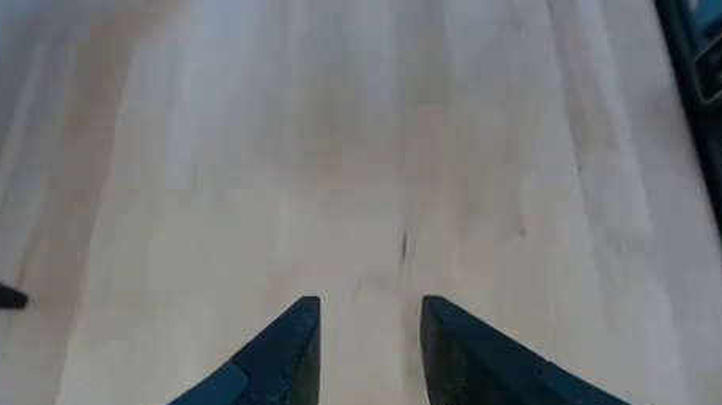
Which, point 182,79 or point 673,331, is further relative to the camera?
point 182,79

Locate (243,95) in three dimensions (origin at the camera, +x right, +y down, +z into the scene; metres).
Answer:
(-0.100, -0.090, 0.430)

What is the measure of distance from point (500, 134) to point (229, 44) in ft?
0.808

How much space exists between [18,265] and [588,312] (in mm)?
414

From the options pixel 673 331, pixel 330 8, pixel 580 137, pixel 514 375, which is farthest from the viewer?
pixel 330 8

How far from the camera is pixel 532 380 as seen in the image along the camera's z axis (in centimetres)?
6.9

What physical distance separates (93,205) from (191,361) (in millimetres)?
149

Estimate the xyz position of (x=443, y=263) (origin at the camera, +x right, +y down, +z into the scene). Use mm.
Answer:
(59, 45, 372)

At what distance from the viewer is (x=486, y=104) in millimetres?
432

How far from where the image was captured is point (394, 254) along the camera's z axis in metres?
0.374

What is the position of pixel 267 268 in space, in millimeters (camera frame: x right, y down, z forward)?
(-69, 48, 366)

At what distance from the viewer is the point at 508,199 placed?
0.396 meters

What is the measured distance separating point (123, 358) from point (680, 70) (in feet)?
1.622

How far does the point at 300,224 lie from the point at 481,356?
1.023 feet

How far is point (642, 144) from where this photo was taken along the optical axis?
421 millimetres

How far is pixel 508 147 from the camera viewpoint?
0.416 metres

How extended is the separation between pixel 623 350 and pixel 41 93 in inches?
19.64

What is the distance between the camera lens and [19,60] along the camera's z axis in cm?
44.0

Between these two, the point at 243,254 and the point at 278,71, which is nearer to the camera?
the point at 243,254

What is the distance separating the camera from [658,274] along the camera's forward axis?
375 mm

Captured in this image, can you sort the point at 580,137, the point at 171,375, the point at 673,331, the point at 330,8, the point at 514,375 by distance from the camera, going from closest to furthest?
the point at 514,375 → the point at 171,375 → the point at 673,331 → the point at 580,137 → the point at 330,8

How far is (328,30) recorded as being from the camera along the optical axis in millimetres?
462

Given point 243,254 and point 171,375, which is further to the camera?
point 243,254
